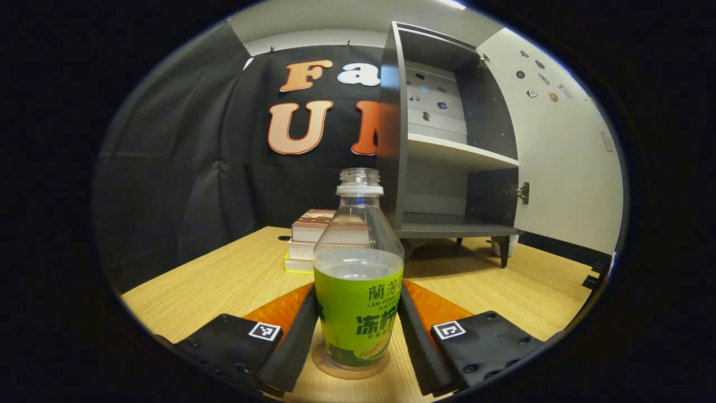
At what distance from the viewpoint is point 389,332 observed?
4.08 inches

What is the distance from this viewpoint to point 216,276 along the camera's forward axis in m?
0.27

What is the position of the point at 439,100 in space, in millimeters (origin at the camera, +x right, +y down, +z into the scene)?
(350, -490, 589)

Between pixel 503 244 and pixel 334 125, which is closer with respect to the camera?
pixel 503 244

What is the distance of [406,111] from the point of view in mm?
315

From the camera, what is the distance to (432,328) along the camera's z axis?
64mm

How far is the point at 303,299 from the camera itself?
0.350 feet

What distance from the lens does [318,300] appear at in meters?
0.11

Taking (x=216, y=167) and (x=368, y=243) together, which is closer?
(x=368, y=243)

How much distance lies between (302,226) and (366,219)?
0.31m

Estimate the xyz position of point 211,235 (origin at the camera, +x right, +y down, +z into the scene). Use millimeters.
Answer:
(-660, 176, 591)

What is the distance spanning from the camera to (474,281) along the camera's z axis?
0.33 metres

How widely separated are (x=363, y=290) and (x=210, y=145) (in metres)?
0.92

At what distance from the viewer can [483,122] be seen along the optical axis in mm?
478

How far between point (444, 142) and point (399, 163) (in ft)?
0.38

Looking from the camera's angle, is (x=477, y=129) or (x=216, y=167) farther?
(x=216, y=167)

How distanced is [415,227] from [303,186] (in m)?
0.55
